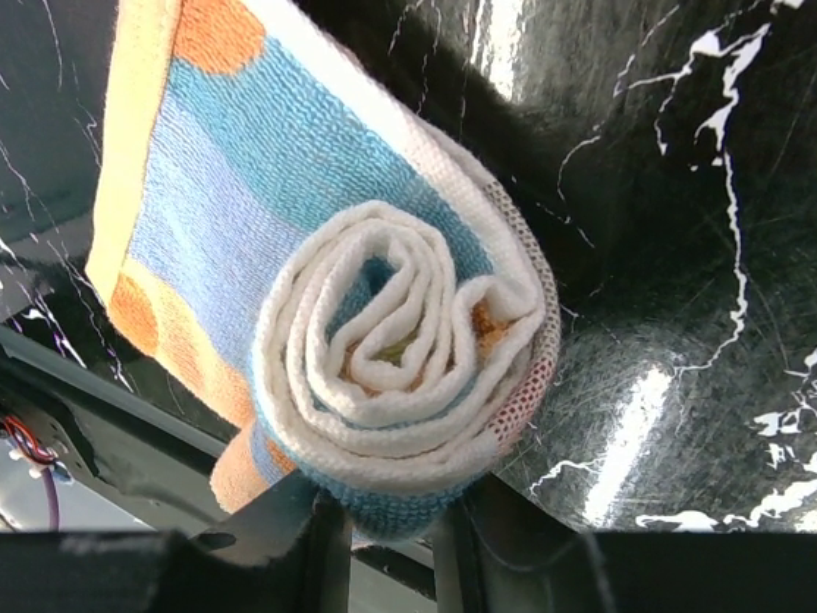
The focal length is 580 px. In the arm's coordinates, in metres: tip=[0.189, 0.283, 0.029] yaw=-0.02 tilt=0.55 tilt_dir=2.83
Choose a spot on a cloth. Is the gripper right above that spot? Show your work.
Cloth: at (316, 260)
Going straight down, the gripper lands at: (430, 383)
Gap right in the image ≈ -0.002 m
Gap up in the image ≈ 0.061 m
Image right, in the arm's axes = (cos(yaw), sin(yaw)) = (cos(-0.02), sin(-0.02)) = (1.000, -0.020)
Image up, in the arm's axes = (-sin(yaw), cos(yaw)) = (0.020, 1.000)
Move = gap right * image right + gap up * image up = -0.002 * (1.000, -0.020) + 0.061 * (0.020, 1.000) = (-0.001, 0.061) m
Goal = tip + move = (0.189, 0.283) + (-0.001, 0.061) = (0.188, 0.344) m
Distance to move = sqrt((-0.001)^2 + 0.061^2) = 0.061 m
Lined up (within 0.02 m)? 0.061 >= 0.02, so no
